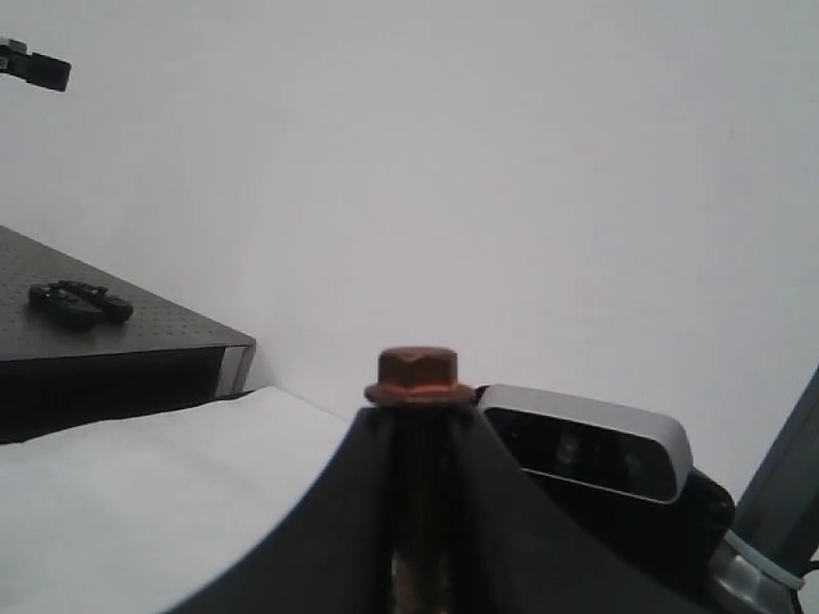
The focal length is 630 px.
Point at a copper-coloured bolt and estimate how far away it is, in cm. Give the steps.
Pixel: (416, 376)
Edge pixels: (419, 347), (419, 404)
Size in pixels = 404 - 347 = 57 px
Actual size ≈ 1.0 cm
Depth = focal length × actual size / size in pixels = 630 × 1.0 / 57 = 11.1 cm
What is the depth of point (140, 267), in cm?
100.6
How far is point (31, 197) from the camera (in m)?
1.104
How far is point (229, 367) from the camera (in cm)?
87.6
